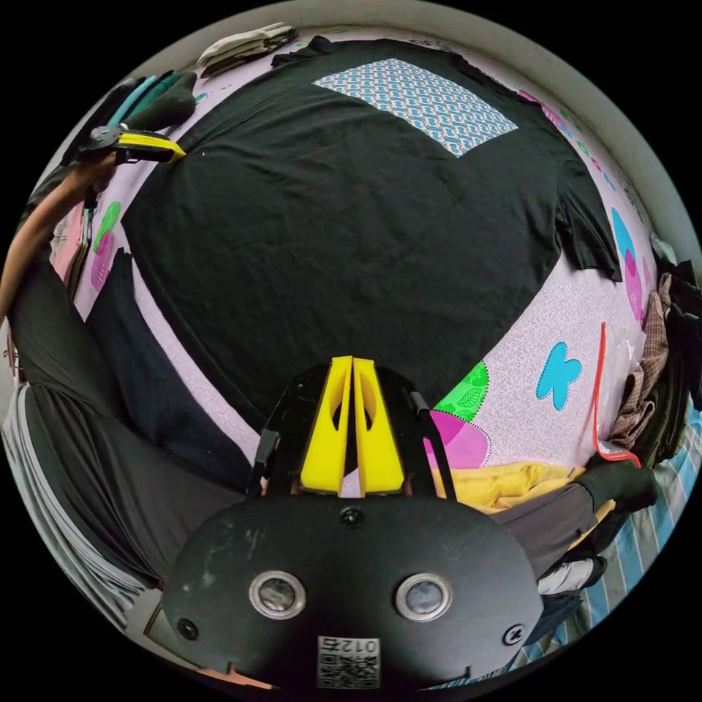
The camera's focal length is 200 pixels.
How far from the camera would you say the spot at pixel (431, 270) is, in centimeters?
around 18.0 cm
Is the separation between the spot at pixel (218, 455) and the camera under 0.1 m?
nope
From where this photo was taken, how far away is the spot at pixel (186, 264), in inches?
around 7.6 in
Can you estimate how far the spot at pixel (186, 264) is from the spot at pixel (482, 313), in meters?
around 0.350 m
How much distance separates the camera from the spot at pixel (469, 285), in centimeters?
around 17.9 cm
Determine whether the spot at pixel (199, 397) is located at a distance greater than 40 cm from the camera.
nope
